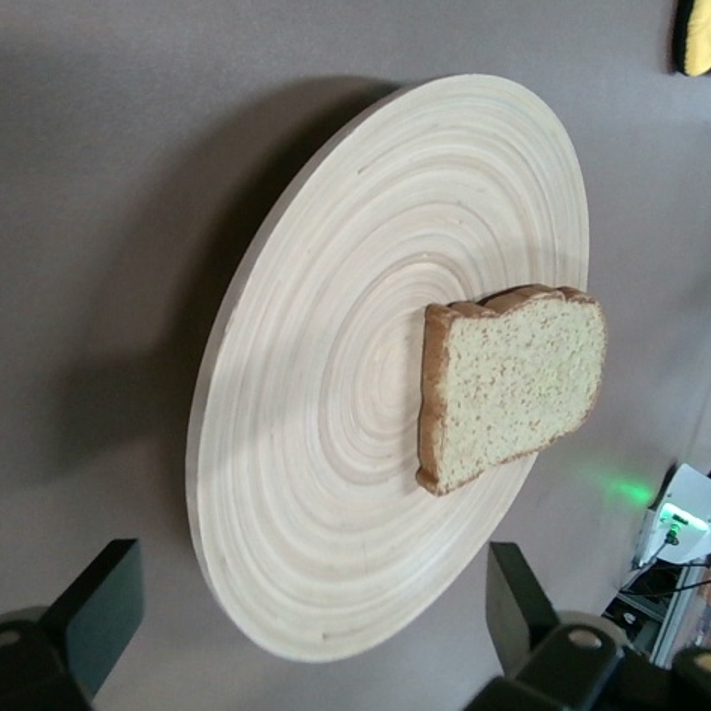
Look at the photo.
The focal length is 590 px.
Operator: I wonder which is closer to the gripper fingertips, the bread at (x=512, y=383) or the plate at (x=302, y=455).
Robot: My pick is the plate.
